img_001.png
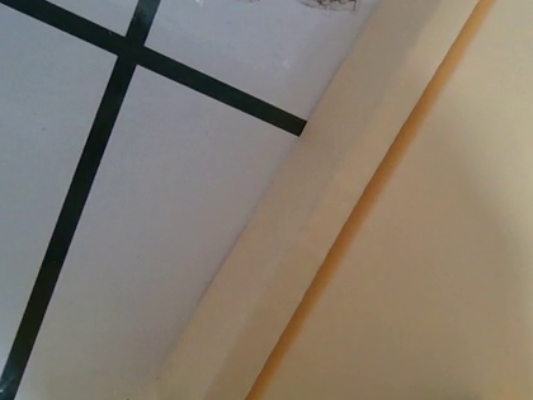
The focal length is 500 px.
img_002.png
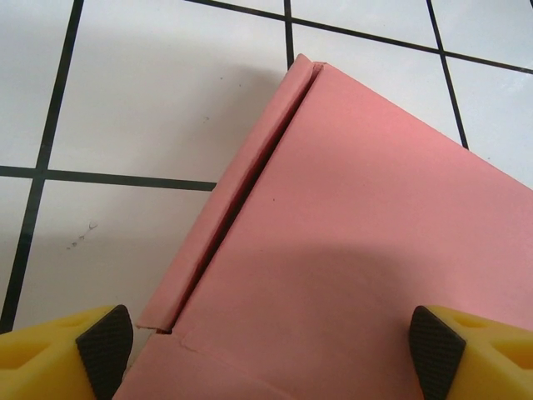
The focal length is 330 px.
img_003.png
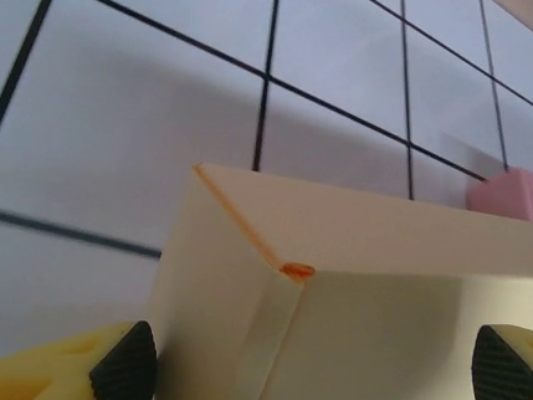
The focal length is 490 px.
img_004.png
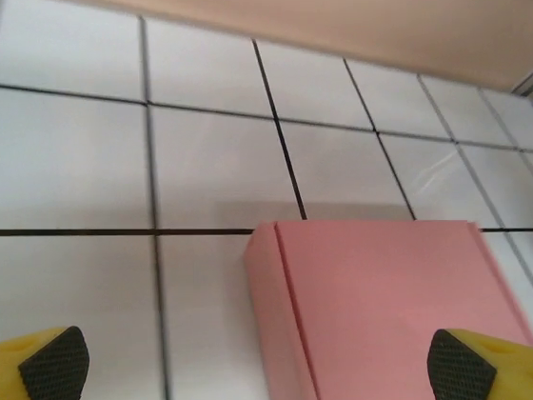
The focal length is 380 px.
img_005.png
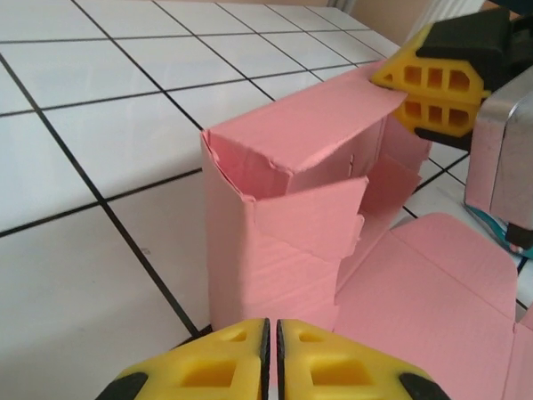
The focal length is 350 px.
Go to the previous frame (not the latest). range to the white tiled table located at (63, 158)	214 millimetres.
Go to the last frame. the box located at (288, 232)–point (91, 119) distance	212 millimetres.
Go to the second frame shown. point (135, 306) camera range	113 millimetres.
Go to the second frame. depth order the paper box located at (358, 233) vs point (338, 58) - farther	Point (338, 58).
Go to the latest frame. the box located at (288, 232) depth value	109 millimetres.
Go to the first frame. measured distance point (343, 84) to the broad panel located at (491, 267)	48 millimetres.
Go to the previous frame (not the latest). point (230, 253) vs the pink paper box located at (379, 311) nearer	The pink paper box located at (379, 311).
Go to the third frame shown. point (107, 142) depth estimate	189 millimetres.
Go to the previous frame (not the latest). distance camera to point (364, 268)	199 millimetres.
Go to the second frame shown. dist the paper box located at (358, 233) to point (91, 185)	97 millimetres.
